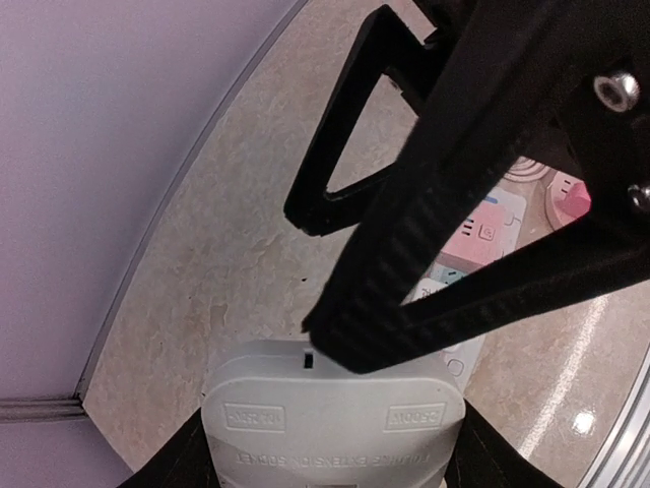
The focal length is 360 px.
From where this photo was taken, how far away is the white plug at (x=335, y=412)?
2.9 inches

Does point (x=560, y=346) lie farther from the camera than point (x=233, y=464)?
yes

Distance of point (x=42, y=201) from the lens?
15.5 inches

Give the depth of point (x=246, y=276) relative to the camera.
18.7 inches

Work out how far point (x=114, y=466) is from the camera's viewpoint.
19.1 inches

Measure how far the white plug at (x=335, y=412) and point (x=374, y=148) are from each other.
16.6 inches

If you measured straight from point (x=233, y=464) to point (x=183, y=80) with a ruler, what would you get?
22.9 inches

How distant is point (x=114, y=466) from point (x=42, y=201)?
18.5 inches

